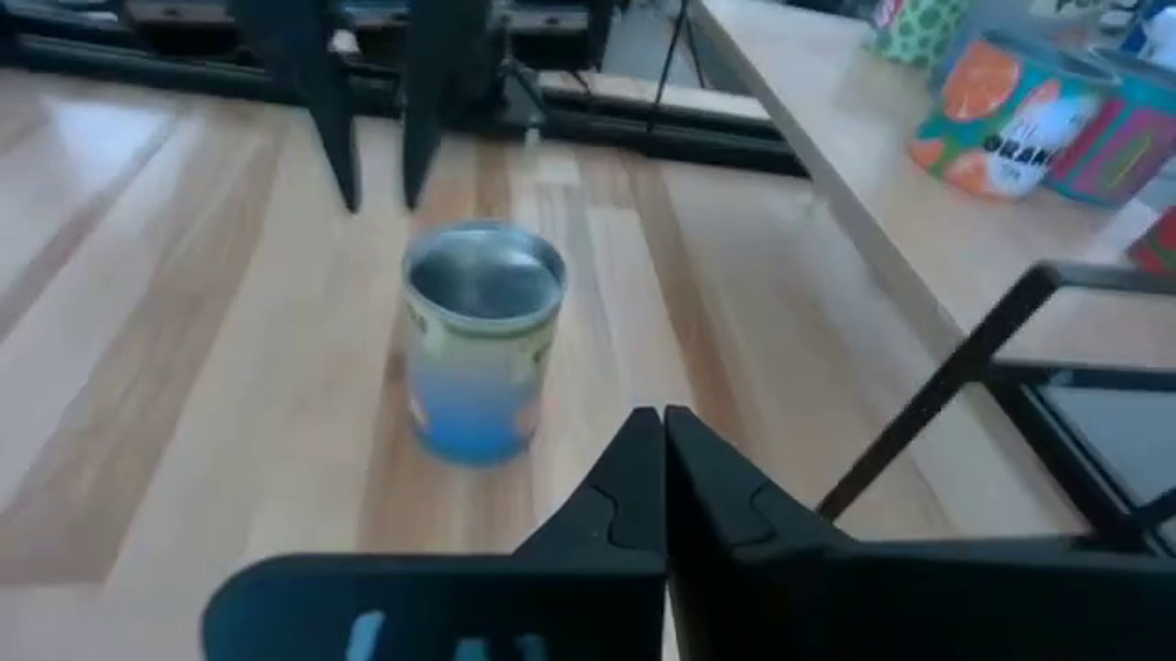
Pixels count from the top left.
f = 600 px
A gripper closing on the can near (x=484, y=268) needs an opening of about 6.0 cm.
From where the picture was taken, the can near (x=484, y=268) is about 24.5 cm away.
